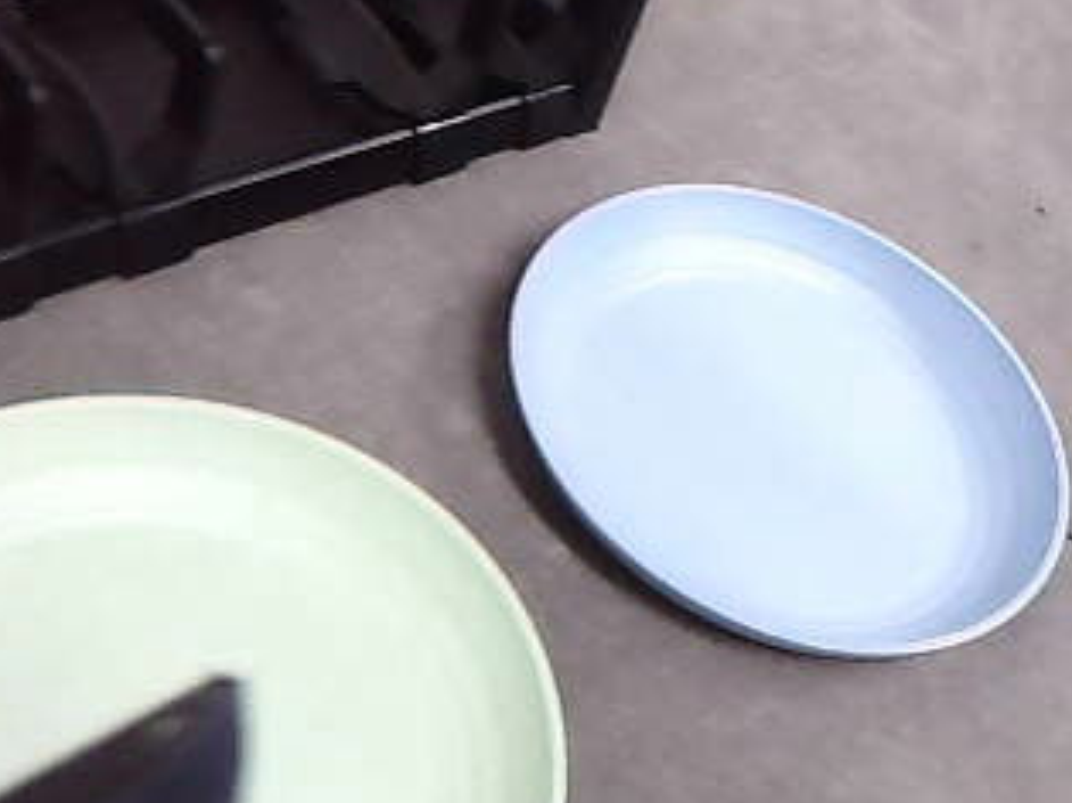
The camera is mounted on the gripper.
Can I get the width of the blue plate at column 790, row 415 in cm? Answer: 20
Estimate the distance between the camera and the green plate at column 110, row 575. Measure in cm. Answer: 41
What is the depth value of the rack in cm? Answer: 49
